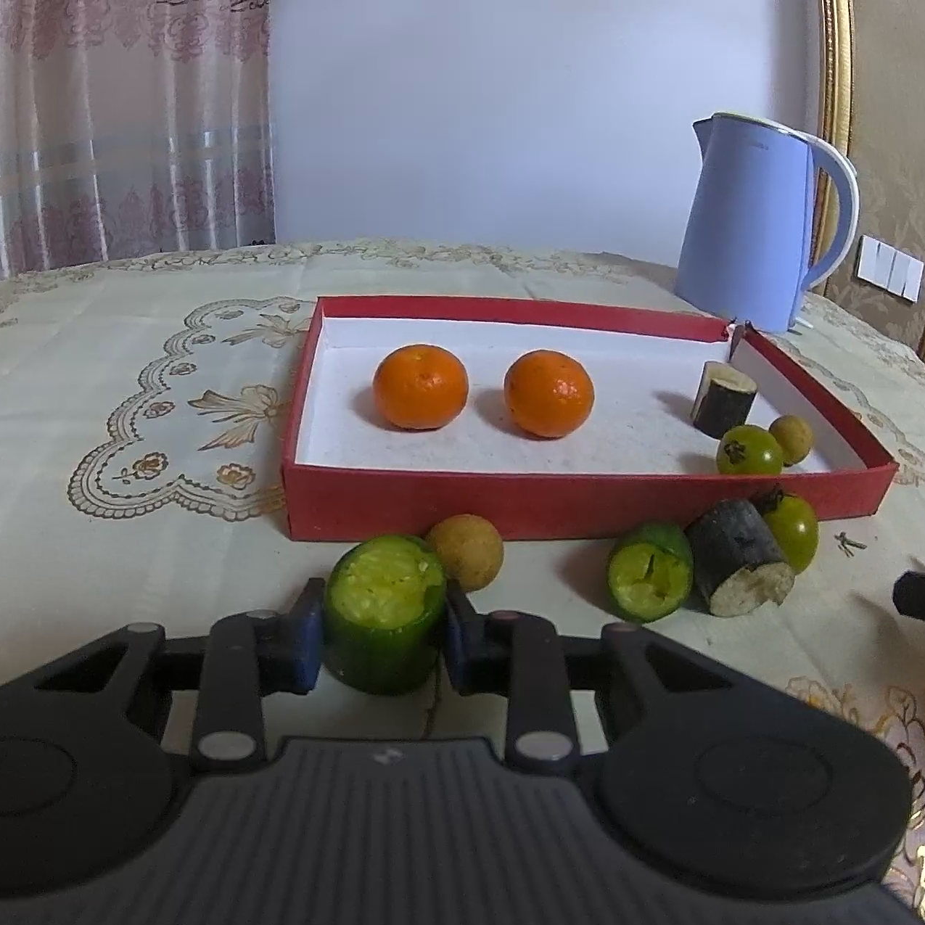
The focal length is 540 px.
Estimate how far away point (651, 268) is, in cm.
62.5
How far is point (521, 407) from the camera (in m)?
0.250
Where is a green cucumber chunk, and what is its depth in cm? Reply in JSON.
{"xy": [384, 625], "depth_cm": 12.6}
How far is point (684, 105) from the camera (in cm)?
81.1
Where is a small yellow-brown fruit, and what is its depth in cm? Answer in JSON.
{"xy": [466, 550], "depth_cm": 17.2}
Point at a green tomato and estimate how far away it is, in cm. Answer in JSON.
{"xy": [749, 452], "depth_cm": 21.1}
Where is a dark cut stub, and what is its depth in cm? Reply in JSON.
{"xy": [723, 397], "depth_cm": 25.9}
